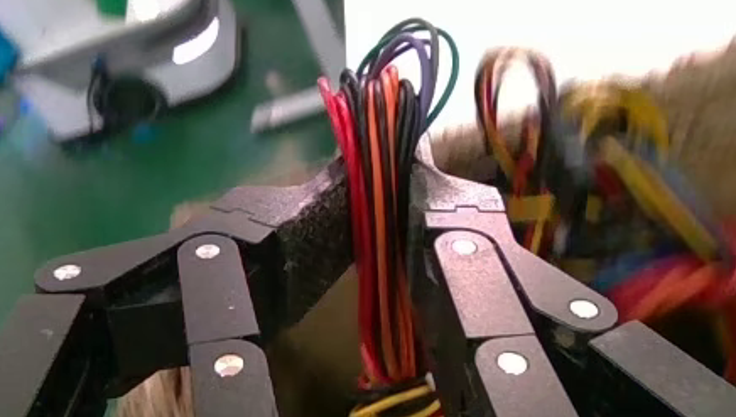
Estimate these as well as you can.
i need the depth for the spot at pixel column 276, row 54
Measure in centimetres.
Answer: I'd say 213.6 cm.
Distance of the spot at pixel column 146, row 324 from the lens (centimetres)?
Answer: Looks like 11.1 cm.
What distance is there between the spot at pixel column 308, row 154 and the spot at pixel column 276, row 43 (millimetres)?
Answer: Around 569 mm, point to point.
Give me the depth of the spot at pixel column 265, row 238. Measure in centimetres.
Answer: About 12.3 cm from the camera.
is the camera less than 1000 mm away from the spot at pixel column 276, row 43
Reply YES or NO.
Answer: NO
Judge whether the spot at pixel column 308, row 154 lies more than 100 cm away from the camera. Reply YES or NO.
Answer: YES
